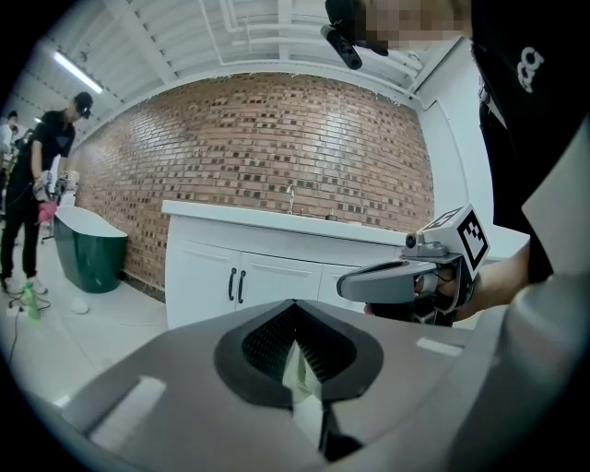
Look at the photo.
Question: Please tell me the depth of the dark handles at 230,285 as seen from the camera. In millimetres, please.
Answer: It's roughly 461 millimetres from the lens.

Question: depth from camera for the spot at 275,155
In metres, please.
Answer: About 0.976 metres.

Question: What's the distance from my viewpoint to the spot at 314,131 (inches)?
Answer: I'd say 39.5 inches.

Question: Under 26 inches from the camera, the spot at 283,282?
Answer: Yes

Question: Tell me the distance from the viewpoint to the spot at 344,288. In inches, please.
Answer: I'd estimate 5.5 inches.

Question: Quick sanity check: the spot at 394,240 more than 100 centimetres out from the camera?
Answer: No

